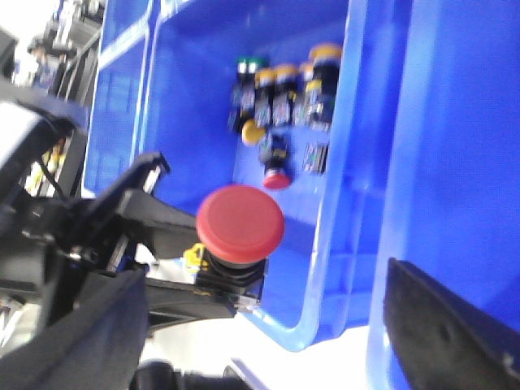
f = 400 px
Is the round red cap at pixel (240, 225) thinner than 4 in across?
Answer:
Yes.
Which direction, right or left, would a robot push the blue crate at pixel (320, 278) to get it to the round red cap at pixel (240, 225)?
Answer:
Left.
is the round red cap at pixel (240, 225) closer to the camera than the blue crate at pixel (320, 278) or farther? one word please
Answer:
Closer.
